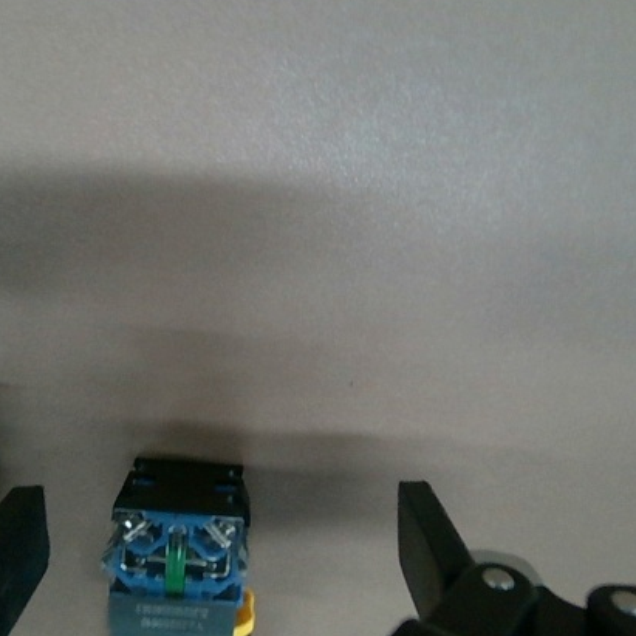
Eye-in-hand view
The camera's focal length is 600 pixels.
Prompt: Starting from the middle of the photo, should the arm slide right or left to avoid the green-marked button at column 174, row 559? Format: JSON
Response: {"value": "right"}

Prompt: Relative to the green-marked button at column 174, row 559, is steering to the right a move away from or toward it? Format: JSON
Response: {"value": "away from"}

